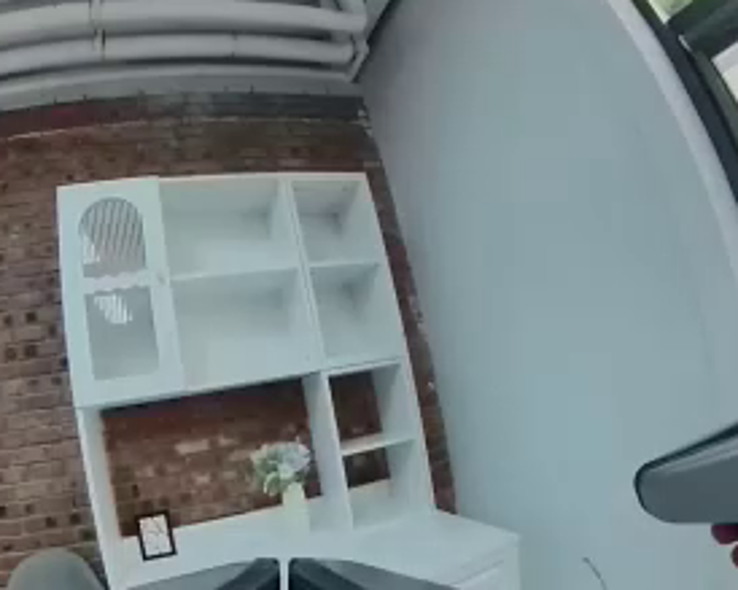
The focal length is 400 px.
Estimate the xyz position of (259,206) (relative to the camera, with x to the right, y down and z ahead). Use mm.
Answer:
(-377, -324, 1415)

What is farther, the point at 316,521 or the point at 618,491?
the point at 316,521

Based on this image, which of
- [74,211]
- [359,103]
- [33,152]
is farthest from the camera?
[359,103]

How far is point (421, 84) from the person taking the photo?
1.642 m

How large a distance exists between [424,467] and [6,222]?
168.3 cm

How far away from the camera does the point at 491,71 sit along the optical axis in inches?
52.78

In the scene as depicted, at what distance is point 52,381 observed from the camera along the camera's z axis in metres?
1.043

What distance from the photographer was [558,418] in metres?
1.200

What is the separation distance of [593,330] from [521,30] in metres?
0.922

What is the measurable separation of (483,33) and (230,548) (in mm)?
1868

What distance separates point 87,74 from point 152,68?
24.6cm

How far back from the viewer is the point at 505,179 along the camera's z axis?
1.351 m

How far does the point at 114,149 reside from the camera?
4.476ft

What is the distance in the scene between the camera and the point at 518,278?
1.335 metres

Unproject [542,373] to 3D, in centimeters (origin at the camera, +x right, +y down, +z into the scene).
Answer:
(54.9, 23.0, 125.7)

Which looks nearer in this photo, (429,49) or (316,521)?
(316,521)

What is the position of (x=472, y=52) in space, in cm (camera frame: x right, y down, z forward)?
(38.5, -85.1, 139.3)

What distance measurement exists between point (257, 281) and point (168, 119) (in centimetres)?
86.6

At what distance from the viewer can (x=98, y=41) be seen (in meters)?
1.158

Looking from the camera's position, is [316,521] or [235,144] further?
[235,144]

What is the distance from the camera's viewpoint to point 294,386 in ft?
4.659

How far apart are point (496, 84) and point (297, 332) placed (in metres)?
1.050

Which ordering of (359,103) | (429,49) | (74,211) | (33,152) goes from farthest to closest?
(359,103), (429,49), (33,152), (74,211)
